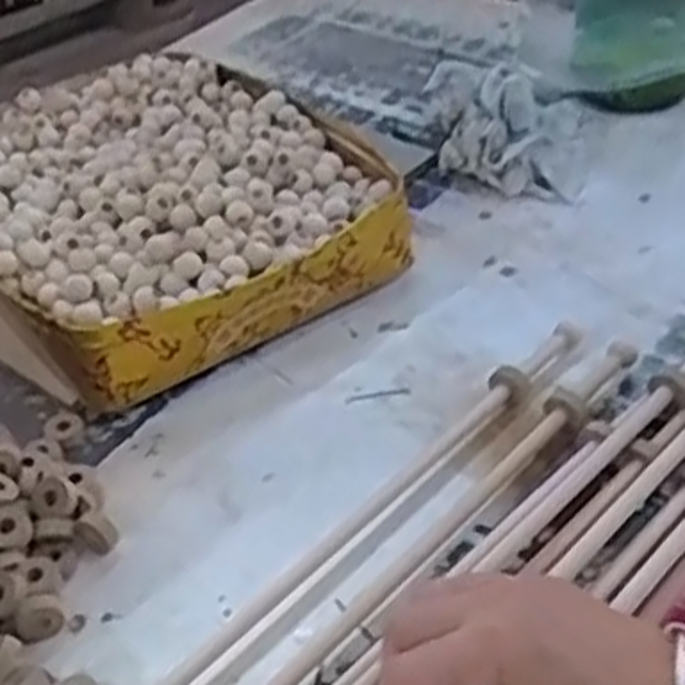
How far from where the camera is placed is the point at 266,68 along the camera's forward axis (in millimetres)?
1078

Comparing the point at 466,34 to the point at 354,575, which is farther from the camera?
the point at 466,34

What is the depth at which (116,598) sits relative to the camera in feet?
1.92

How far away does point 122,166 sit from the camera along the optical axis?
825 mm

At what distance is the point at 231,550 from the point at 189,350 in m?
0.15

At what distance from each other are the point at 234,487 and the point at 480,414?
15.7 centimetres

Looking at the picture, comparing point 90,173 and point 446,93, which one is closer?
point 90,173

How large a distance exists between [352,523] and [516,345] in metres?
0.20

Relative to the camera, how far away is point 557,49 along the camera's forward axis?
3.183ft

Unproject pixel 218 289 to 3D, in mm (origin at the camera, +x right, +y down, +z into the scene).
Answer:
(-80, -34, 693)

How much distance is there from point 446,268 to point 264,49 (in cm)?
43.7

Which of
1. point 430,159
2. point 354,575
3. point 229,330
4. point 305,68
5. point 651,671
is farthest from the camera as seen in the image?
point 305,68

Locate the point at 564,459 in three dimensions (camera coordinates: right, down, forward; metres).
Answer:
(0.129, 0.068, 0.637)

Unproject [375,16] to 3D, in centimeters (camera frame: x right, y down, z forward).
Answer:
(3.5, -34.9, 118.4)

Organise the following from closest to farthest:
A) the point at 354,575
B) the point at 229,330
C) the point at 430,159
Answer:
the point at 354,575 → the point at 229,330 → the point at 430,159

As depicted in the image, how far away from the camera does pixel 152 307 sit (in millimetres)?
693

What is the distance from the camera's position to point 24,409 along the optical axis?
727 millimetres

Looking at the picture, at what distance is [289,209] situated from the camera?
755 mm

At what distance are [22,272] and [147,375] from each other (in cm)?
12.5

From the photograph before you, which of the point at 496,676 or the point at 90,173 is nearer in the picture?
the point at 496,676

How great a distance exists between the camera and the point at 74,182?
0.81m

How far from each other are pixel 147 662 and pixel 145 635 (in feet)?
0.06

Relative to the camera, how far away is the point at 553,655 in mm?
419
